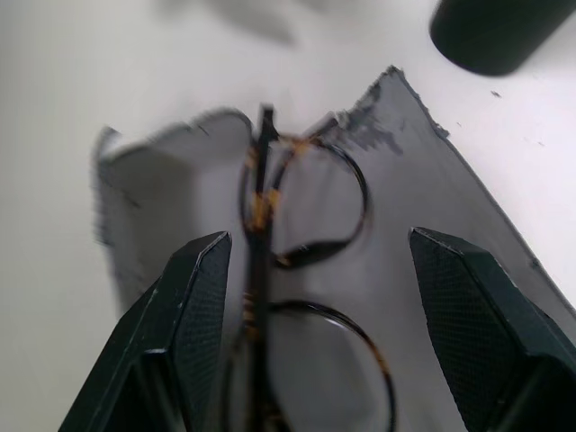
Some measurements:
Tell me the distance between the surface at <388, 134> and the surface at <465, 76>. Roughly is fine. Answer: roughly 7 cm
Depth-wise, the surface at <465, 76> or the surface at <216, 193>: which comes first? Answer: the surface at <216, 193>
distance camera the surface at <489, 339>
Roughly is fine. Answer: roughly 6 cm
